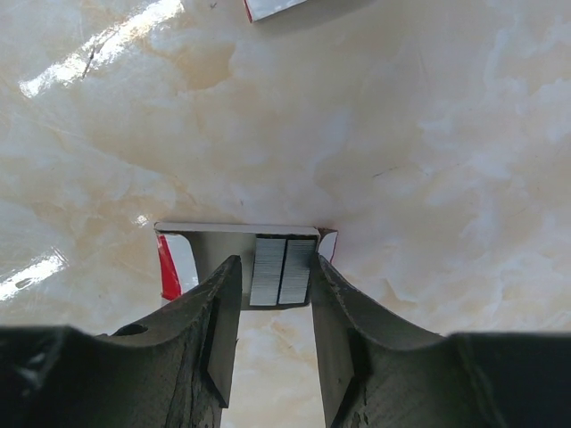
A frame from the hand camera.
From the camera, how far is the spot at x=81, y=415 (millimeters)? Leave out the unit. 34
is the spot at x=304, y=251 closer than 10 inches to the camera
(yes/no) yes
